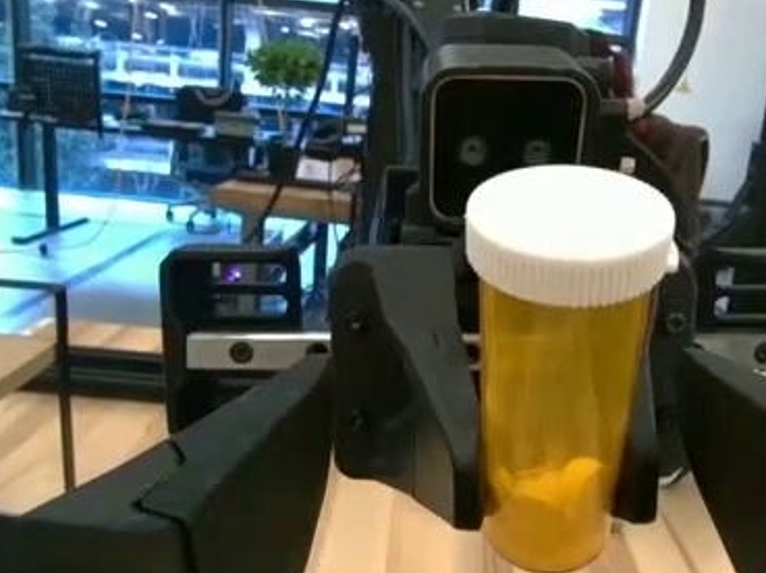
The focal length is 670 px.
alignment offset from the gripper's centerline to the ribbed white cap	Right 0.6 cm / up 3.1 cm
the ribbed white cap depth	8.5 cm
